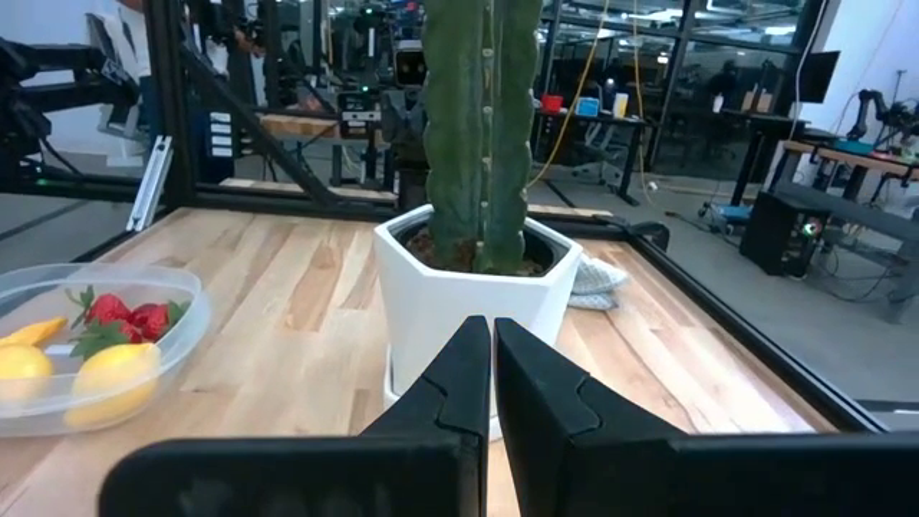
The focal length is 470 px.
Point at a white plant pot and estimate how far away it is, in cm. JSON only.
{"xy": [432, 296], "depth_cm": 27.6}
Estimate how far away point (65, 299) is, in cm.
42.9
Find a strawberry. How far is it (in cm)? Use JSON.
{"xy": [151, 315], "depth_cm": 38.8}
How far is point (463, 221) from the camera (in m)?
0.31
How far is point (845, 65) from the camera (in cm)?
364.1
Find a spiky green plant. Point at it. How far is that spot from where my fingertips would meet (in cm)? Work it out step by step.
Where the fingertips would meet: pixel (503, 339), depth ≈ 10.9 cm
Spiky green plant: pixel (480, 30), depth ≈ 25.1 cm
Forward = object depth − fingertip depth = 25.1 − 10.9 = 14.2 cm
Right of the fingertips ≈ 0.2 cm
Down from the fingertips ≈ -14.1 cm
Straight-line distance = √(forward² + right² + down²) = √(14.2² + 0.2² + (-14.1)²) = 20.0 cm
